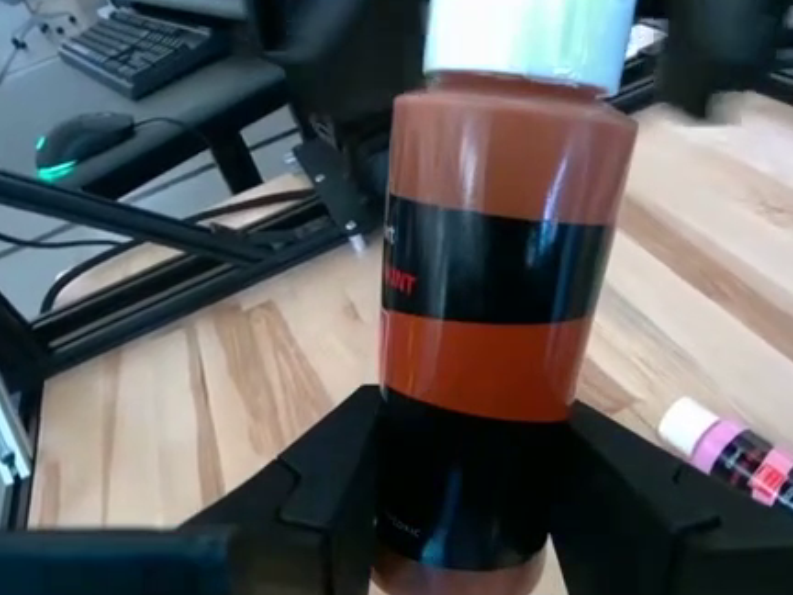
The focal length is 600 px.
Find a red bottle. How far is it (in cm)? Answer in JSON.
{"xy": [511, 142], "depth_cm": 7.2}
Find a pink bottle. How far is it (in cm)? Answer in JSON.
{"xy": [727, 450], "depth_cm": 29.8}
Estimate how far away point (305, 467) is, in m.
0.073
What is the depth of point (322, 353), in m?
0.467
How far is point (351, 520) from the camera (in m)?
0.073
